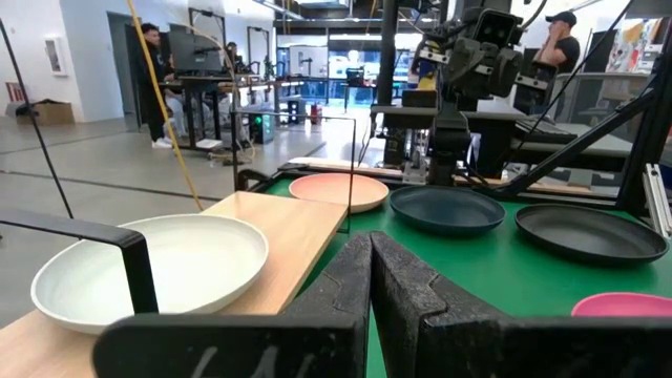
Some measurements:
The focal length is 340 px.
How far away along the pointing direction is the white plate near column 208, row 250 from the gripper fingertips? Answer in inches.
9.9 in forward.
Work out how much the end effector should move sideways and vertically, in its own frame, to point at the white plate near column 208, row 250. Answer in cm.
Go 16.3 cm to the left and 14.3 cm down.
